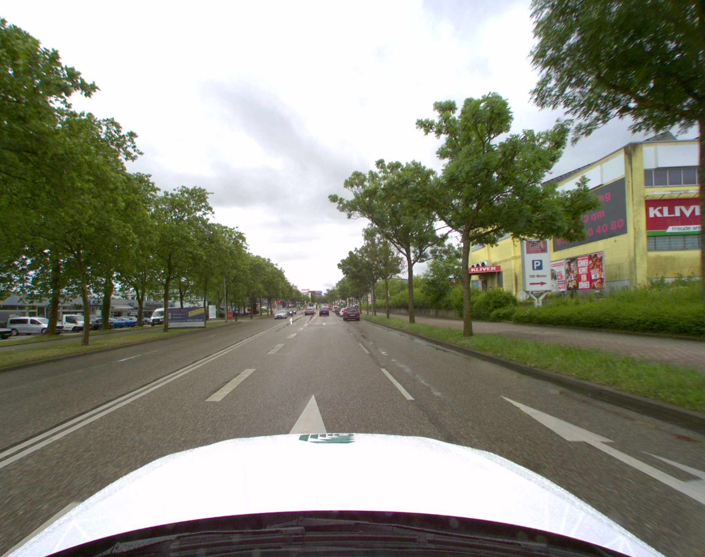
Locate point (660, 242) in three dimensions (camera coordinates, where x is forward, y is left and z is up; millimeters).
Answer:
(25714, -21109, 2335)

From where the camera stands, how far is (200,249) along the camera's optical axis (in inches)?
1070

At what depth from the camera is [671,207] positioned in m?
25.9

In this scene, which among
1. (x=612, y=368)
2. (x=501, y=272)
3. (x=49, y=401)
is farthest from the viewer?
(x=501, y=272)

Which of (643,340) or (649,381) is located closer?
(649,381)

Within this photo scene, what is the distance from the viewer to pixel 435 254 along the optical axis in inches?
888

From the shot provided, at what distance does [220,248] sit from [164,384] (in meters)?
22.8

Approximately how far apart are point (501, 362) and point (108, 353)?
50.9 ft

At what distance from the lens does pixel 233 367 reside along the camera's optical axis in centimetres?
835

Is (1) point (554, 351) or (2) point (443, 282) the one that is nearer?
(1) point (554, 351)

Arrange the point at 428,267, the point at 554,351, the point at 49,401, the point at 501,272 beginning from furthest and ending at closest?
1. the point at 501,272
2. the point at 428,267
3. the point at 554,351
4. the point at 49,401

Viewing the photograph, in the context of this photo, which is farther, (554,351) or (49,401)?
(554,351)

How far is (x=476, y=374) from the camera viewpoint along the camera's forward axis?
296 inches

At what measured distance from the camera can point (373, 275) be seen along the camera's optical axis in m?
39.6

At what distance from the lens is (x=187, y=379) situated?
710cm

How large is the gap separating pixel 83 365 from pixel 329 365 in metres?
8.46

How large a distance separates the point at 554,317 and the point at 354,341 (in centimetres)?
1034

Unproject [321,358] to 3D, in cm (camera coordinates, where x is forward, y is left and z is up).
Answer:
(991, 97, -239)

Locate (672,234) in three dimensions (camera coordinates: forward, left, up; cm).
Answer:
(2577, -2190, 283)

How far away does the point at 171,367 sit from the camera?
857 cm

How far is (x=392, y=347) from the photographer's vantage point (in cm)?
1310

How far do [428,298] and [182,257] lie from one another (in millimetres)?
24828

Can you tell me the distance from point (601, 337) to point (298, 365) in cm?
1075
